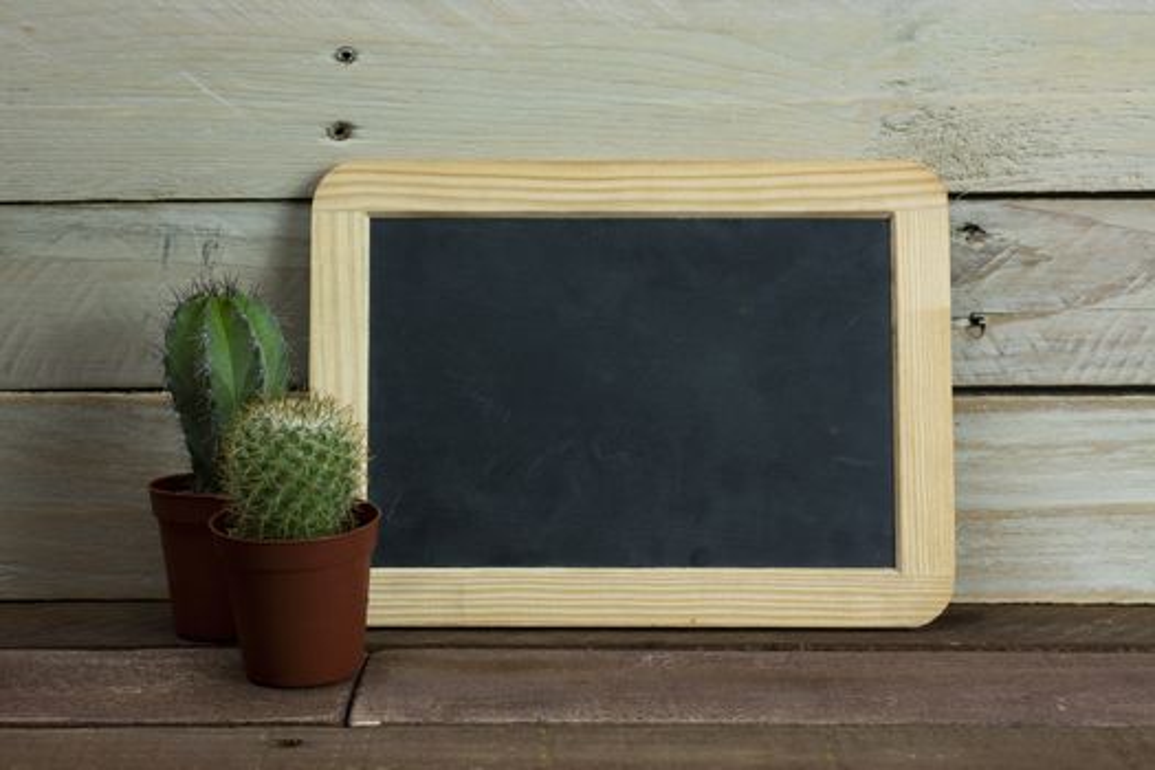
Input: I want to know how far the wooden frame at pixel <667, 196> is from the camera. Give it in centimetres. No need to be exact. Format: JSON
Output: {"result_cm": 73}
Input: For this image, determine the depth of the potted plant at pixel <207, 401>. Give it in centimetres. No need to be exact. Format: JSON
Output: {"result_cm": 67}
Input: What's the camera depth reading for the empty chalkboard at pixel <645, 388>, in centimetres? No need to be exact. Format: JSON
Output: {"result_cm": 72}
Input: Depth to the terracotta pot at pixel <300, 601>, please. Give it in centimetres. No need to be exact. Format: JSON
Output: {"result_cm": 64}
